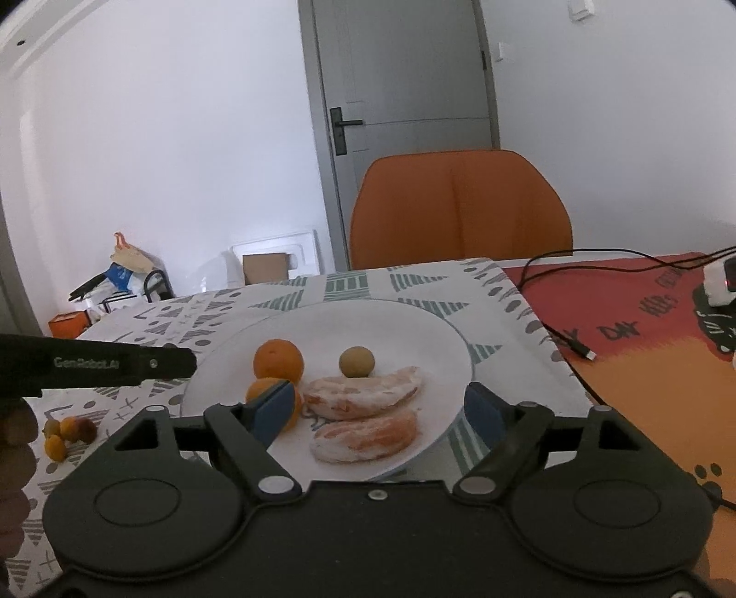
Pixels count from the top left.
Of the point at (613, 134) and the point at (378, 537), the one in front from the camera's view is the point at (378, 537).
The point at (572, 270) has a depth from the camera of 43cm.
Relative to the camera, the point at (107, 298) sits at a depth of 158cm.
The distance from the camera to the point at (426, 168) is 71cm.
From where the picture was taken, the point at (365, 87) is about 137cm away.
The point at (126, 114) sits 130cm from the camera.
